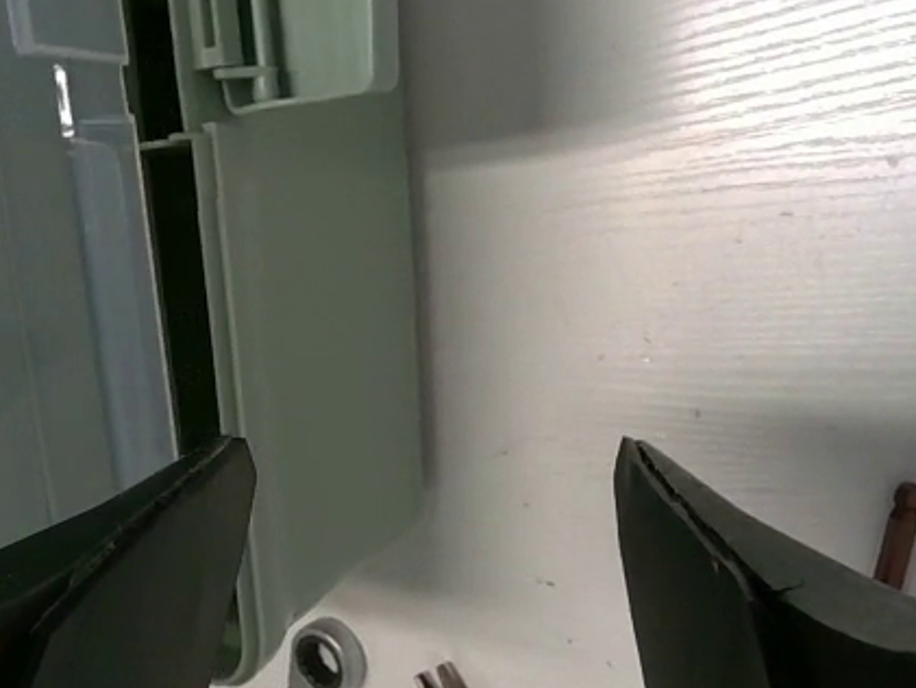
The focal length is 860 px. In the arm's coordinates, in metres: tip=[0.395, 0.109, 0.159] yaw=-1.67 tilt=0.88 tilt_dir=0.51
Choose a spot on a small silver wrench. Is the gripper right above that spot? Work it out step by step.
Small silver wrench: pixel (325, 654)
Where the gripper would land: (711, 341)
Offset right in the picture ~ -0.175 m
Offset up in the picture ~ -0.170 m
Picture right, in the arm's axes = (cos(yaw), sin(yaw)) = (cos(-1.67), sin(-1.67)) = (-0.099, -0.995)
Picture up, in the arm's axes = (-sin(yaw), cos(yaw)) = (0.995, -0.099)
Move = offset right * picture right + offset up * picture up = -0.175 * (-0.099, -0.995) + (-0.170) * (0.995, -0.099) = (-0.152, 0.191) m
Target = tip + move = (0.395, 0.109) + (-0.152, 0.191) = (0.243, 0.300) m
Length of the move = sqrt((-0.152)**2 + 0.191**2) = 0.244 m
Lined up (within 0.02 m)? 0.244 >= 0.02, so no
